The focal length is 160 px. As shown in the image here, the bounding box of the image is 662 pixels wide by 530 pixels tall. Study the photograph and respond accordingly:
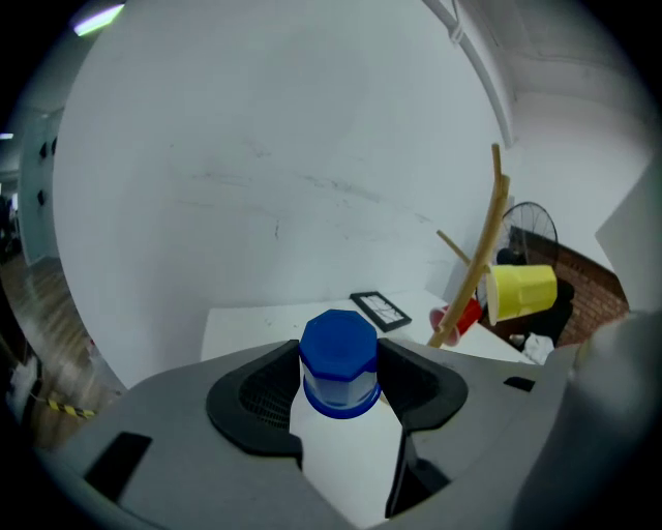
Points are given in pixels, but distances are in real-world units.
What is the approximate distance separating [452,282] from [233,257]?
1.15 m

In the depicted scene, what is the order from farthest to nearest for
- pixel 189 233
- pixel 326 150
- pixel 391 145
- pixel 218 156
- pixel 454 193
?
pixel 454 193 → pixel 391 145 → pixel 326 150 → pixel 189 233 → pixel 218 156

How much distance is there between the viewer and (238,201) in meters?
0.24

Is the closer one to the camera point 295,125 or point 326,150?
point 295,125

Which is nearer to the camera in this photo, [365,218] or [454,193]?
[365,218]

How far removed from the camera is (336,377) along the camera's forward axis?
0.228 feet

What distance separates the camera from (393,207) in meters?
0.41

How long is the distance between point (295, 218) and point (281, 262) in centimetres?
9.5

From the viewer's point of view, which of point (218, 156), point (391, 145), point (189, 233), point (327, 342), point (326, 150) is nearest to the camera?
point (327, 342)

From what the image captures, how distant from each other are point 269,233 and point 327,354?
26.3 centimetres

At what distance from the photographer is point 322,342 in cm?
8.4

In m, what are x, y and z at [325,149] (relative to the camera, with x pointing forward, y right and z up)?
(0.269, -0.019, 0.229)

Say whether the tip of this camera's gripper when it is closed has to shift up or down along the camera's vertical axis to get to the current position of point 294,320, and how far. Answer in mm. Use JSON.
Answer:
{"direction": "down", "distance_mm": 64}

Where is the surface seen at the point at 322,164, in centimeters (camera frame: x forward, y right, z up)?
(27.9, -2.5, 20.1)

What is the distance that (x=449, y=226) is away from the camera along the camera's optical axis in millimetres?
602

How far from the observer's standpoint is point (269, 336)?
0.25m

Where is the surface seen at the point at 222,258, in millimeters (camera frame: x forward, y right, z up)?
(258, -210, 12)

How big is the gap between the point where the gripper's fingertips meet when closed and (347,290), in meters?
0.33

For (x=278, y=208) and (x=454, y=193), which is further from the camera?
(x=454, y=193)

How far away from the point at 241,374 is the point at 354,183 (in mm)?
367

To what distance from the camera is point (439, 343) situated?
0.646ft

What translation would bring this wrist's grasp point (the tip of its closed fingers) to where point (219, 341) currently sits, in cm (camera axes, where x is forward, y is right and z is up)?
(10.0, -19.9, -7.3)

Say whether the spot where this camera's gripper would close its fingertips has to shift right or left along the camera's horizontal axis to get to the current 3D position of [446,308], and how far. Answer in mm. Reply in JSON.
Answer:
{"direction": "right", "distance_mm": 174}

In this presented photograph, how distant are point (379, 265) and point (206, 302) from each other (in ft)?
1.49

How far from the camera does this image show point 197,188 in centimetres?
19.5

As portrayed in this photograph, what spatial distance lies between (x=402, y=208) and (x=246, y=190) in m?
0.40

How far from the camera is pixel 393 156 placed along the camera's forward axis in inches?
13.51
